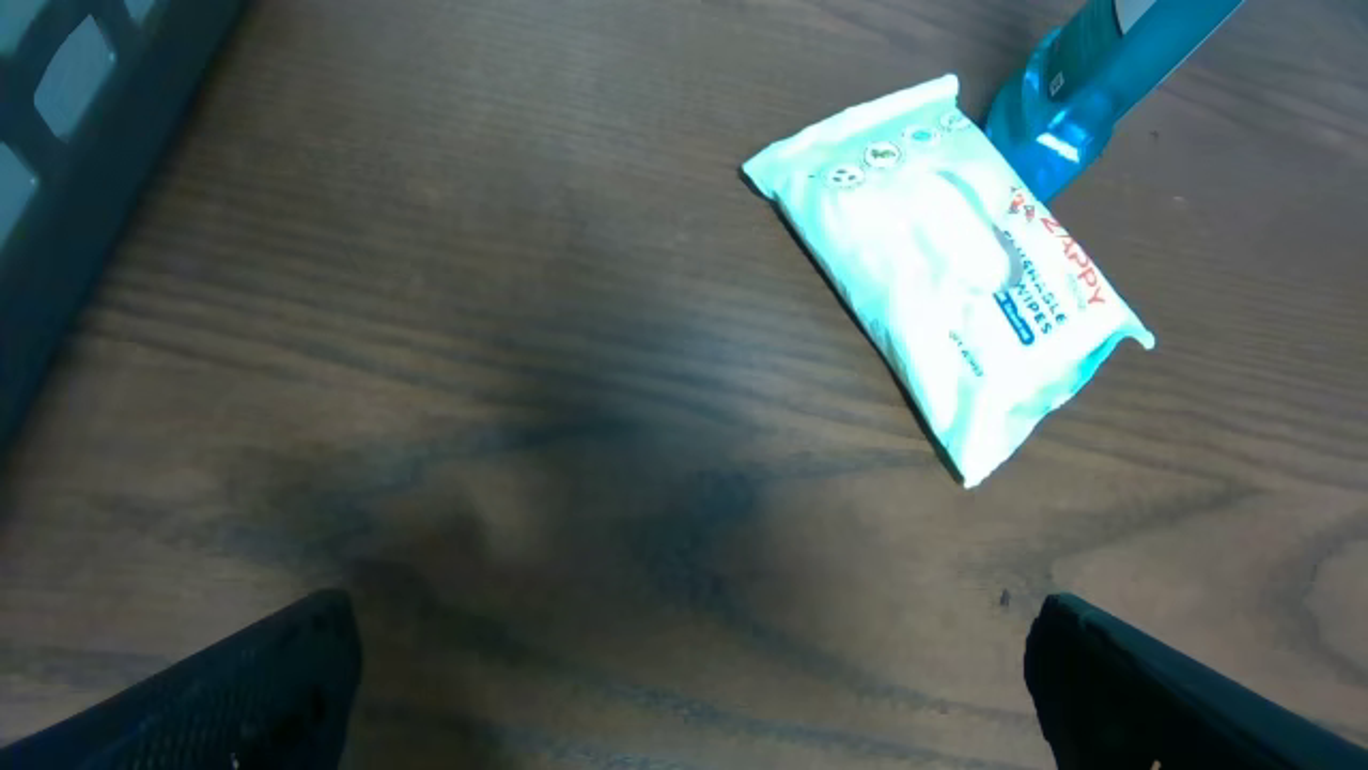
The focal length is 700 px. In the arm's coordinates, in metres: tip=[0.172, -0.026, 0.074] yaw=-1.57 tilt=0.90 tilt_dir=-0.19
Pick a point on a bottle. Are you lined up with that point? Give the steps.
Bottle: pixel (1099, 63)
Going straight down, the gripper lands at: (602, 662)
Gap right in the picture ≈ 0.142 m
Gap up in the picture ≈ 0.178 m
Picture right, in the arm's axes = (cos(yaw), sin(yaw)) = (cos(-1.57), sin(-1.57)) = (0.001, -1.000)
Picture up, in the arm's axes = (-sin(yaw), cos(yaw)) = (1.000, 0.001)
Move = gap right × picture right + gap up × picture up = 0.142 × (0.001, -1.000) + 0.178 × (1.000, 0.001) = (0.178, -0.142) m
New position = tip + move = (0.172, -0.026) + (0.178, -0.142) = (0.350, -0.168) m
Length of the move = √(0.178² + (-0.142)²) = 0.228 m
Lined up (within 0.02 m)? 0.228 ≥ 0.02, so no
